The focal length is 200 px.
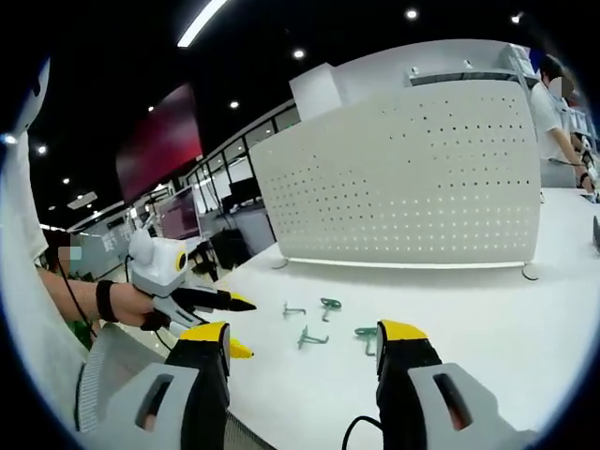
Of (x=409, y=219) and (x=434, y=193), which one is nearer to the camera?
(x=434, y=193)

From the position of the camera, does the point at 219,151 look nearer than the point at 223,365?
No

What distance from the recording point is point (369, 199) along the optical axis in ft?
1.31

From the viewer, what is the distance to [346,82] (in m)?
2.24

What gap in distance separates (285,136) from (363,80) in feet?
8.73

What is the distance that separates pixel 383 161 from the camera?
34.8 centimetres

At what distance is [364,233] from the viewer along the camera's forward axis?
44.0cm

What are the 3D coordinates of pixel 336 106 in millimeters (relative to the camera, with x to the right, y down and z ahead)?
(442, -1684, 2253)

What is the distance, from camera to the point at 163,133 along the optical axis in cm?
57.6

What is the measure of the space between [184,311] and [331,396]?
0.685 ft

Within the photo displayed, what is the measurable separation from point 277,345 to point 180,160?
0.69m

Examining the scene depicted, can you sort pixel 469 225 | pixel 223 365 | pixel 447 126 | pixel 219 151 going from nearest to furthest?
pixel 223 365 < pixel 447 126 < pixel 469 225 < pixel 219 151

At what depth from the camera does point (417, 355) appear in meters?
0.06

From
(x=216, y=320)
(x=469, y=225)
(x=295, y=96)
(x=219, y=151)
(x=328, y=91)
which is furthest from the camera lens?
(x=219, y=151)

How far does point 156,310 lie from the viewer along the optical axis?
182 mm

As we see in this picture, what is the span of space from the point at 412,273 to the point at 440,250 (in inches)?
3.06

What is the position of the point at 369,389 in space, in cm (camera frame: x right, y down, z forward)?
(8.2, 19.5, 17.7)

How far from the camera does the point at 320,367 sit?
236mm

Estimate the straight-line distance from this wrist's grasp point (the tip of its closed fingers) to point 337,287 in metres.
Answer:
0.31

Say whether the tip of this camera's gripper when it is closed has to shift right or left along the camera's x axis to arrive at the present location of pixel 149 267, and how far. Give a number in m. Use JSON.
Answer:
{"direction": "left", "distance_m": 0.195}

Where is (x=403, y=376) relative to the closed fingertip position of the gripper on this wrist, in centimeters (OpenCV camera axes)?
(2.7, 0.0, -7.4)

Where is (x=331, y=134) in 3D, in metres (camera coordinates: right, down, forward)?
(0.061, -0.209, 0.387)

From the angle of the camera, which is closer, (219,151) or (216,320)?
(216,320)

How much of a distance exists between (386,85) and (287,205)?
263.7 centimetres

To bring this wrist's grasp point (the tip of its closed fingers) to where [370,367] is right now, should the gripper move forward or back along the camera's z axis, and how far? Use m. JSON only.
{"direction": "forward", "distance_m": 0.082}

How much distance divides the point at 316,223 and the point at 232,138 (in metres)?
5.05

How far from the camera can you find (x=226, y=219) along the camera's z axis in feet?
8.83
